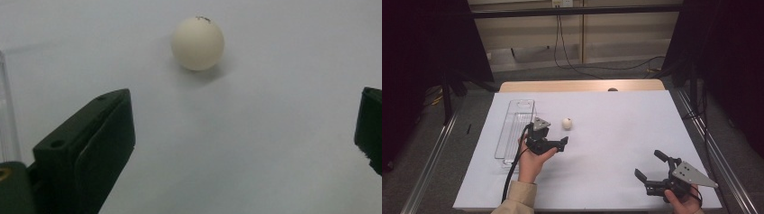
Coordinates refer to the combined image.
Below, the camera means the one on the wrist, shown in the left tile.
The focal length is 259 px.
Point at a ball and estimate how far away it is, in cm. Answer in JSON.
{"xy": [198, 44], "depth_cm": 17.7}
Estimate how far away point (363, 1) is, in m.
0.290
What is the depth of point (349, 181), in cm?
16.4
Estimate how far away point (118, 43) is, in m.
0.209
